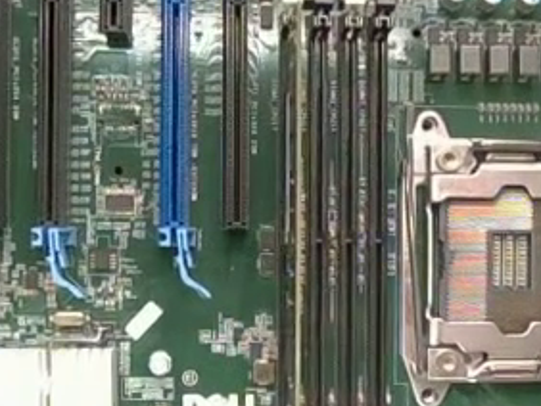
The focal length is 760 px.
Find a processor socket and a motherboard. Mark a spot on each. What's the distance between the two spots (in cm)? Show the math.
Processor socket: at (507, 259), depth ~ 26.4 cm
Motherboard: at (304, 211), depth ~ 26.1 cm
Gap in the image plane ~ 7.3 cm
Depth gap = 26.4 - 26.1 = 0.3 cm
Total distance = sqrt(gap in the image plane**2 + depth gap**2) = sqrt(7.3**2 + 0.3**2) = 7.3 cm
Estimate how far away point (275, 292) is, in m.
0.262
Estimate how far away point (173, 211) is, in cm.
25.5
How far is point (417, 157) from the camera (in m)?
0.264
